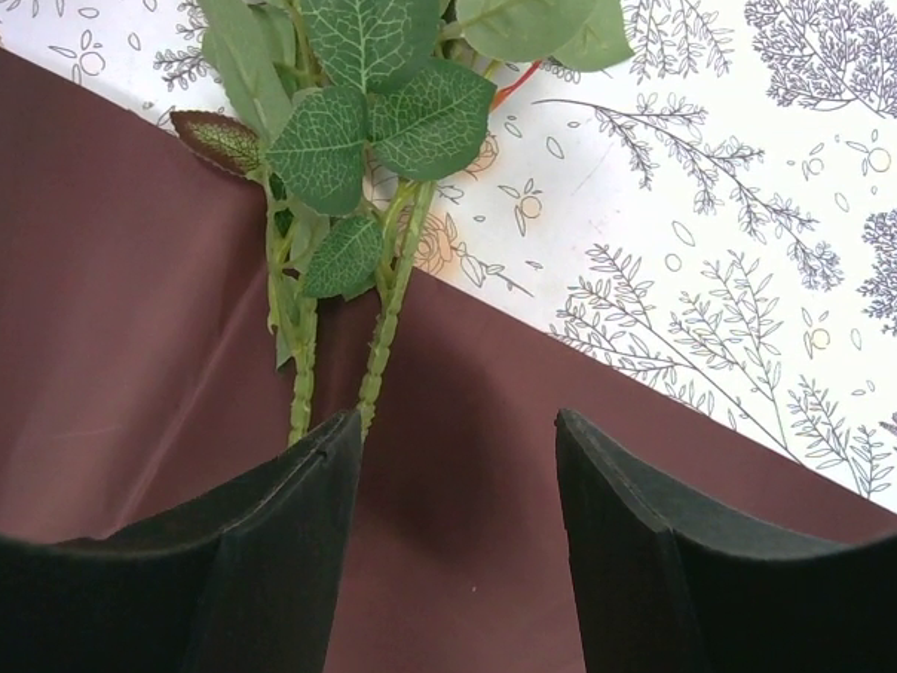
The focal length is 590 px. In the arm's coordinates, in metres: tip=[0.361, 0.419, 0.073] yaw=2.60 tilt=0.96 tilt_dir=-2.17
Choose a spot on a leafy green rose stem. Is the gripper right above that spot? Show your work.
Leafy green rose stem: at (383, 333)
Spot straight below the gripper: (448, 416)
Error right in the image ≈ -0.020 m
Error up in the image ≈ 0.026 m
Image right, in the arm's axes = (cos(yaw), sin(yaw)) = (cos(2.60), sin(2.60)) = (-0.857, 0.516)
Image up, in the arm's axes = (-sin(yaw), cos(yaw)) = (-0.516, -0.857)
Move = error right · image right + error up · image up = -0.020 · (-0.857, 0.516) + 0.026 · (-0.516, -0.857) = (0.004, -0.033) m
New position = tip + move = (0.361, 0.419) + (0.004, -0.033) = (0.365, 0.386) m
Distance to move = √(0.004² + (-0.033)²) = 0.033 m
Lined up (within 0.02 m)? 0.033 ≥ 0.02, so no
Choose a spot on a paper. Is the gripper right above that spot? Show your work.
Paper: at (707, 211)
Spot straight below the gripper: (448, 416)
Error right in the image ≈ 0.094 m
Error up in the image ≈ 0.074 m
Image right, in the arm's axes = (cos(yaw), sin(yaw)) = (cos(2.60), sin(2.60)) = (-0.857, 0.516)
Image up, in the arm's axes = (-sin(yaw), cos(yaw)) = (-0.516, -0.857)
Move = error right · image right + error up · image up = 0.094 · (-0.857, 0.516) + 0.074 · (-0.516, -0.857) = (-0.119, -0.015) m
New position = tip + move = (0.361, 0.419) + (-0.119, -0.015) = (0.242, 0.404) m
Distance to move = √((-0.119)² + (-0.015)²) = 0.120 m
Lined up (within 0.02 m)? 0.120 ≥ 0.02, so no
